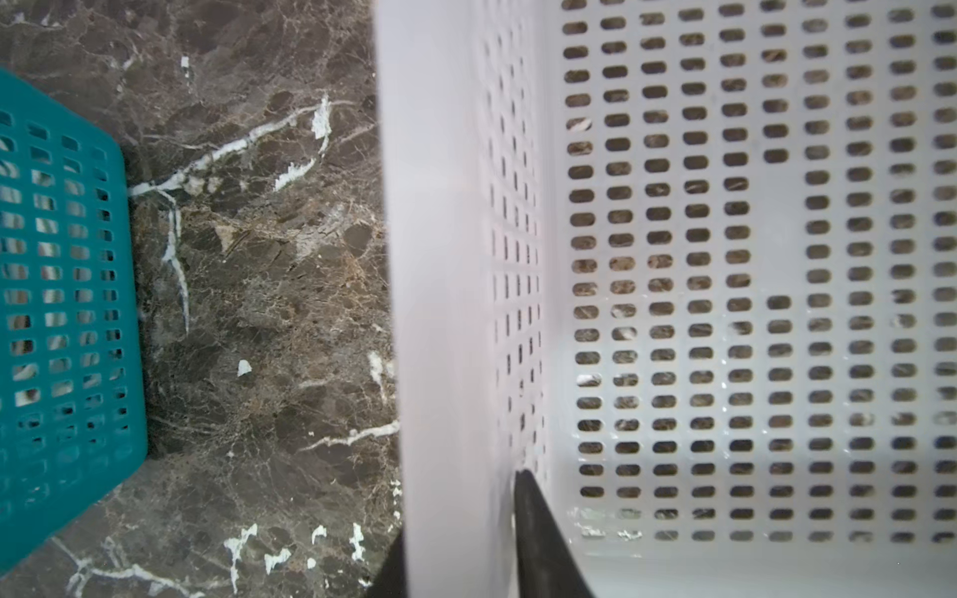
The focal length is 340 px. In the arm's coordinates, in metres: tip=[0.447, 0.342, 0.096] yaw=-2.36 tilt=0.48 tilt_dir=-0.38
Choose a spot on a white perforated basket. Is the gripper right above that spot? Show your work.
White perforated basket: pixel (669, 177)
Going straight down, the gripper lands at: (504, 399)
Error right in the picture ≈ 0.075 m
Error up in the picture ≈ 0.101 m
Picture right, in the arm's axes = (cos(yaw), sin(yaw)) = (cos(-2.36), sin(-2.36)) = (-0.710, -0.704)
Picture up, in the arm's axes = (-sin(yaw), cos(yaw)) = (0.704, -0.710)
Move = error right × picture right + error up × picture up = 0.075 × (-0.710, -0.704) + 0.101 × (0.704, -0.710) = (0.018, -0.125) m
New position = tip + move = (0.447, 0.342) + (0.018, -0.125) = (0.465, 0.217) m
Distance to move = √(0.018² + (-0.125)²) = 0.126 m
Lined up (within 0.02 m)? 0.126 ≥ 0.02, so no
